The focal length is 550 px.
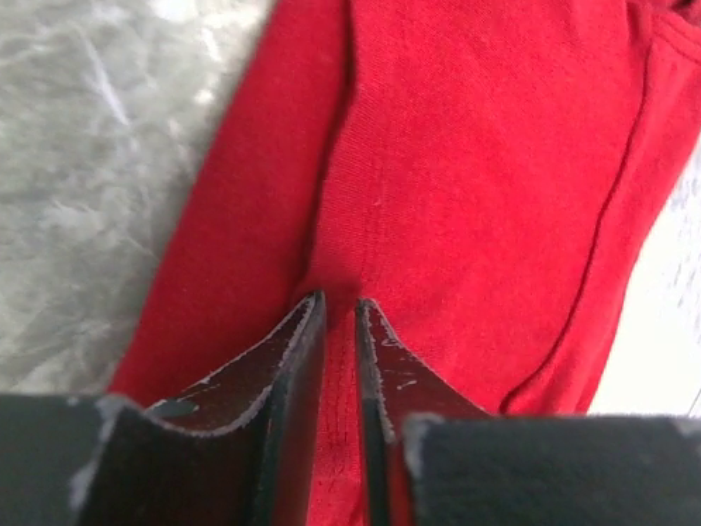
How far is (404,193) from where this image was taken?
16.0cm

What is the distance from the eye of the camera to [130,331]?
12.1 cm

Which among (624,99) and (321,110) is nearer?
(321,110)

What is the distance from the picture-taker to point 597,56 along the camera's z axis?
0.711 feet

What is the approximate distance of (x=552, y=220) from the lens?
0.715ft

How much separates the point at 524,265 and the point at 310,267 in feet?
0.34

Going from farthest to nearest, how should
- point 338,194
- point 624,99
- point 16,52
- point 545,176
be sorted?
1. point 624,99
2. point 545,176
3. point 338,194
4. point 16,52

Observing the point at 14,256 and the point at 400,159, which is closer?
the point at 14,256

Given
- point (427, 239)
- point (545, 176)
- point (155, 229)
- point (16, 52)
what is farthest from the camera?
point (545, 176)

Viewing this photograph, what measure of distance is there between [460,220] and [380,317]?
0.218 feet

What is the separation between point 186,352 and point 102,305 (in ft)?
0.07

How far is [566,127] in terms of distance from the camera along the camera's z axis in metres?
0.21

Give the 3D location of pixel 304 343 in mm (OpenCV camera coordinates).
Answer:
(-9, 16, 112)

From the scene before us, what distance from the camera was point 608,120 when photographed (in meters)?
0.23

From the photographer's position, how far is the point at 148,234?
11.9cm

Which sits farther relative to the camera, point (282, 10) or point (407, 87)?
point (407, 87)

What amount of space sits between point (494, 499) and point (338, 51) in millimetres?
125

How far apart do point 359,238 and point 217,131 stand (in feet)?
0.16

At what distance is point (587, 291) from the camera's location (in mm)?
248

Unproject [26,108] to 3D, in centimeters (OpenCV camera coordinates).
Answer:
(-5.8, -2.8, 9.7)

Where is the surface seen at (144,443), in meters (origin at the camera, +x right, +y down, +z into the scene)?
(-0.015, 0.013, 0.041)

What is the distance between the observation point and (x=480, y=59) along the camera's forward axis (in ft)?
0.56
